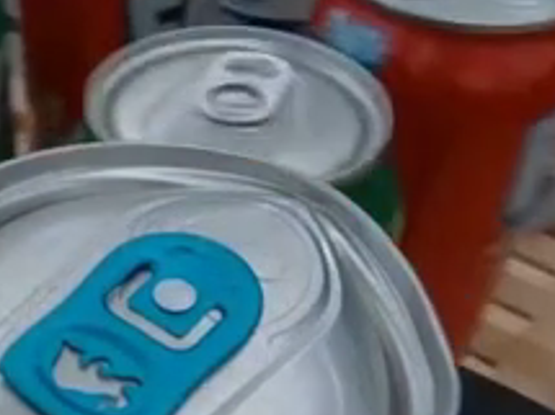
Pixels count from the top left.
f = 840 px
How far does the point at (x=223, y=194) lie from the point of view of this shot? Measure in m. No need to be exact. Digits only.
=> 0.10
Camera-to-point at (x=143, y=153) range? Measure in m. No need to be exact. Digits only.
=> 0.10
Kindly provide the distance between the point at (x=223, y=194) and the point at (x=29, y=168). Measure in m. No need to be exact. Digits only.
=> 0.02
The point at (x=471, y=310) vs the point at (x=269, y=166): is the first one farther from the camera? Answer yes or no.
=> yes
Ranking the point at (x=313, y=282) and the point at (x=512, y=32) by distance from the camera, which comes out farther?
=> point at (x=512, y=32)
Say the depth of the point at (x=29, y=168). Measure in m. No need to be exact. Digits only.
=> 0.09
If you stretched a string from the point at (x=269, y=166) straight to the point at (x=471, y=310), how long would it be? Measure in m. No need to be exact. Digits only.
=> 0.16
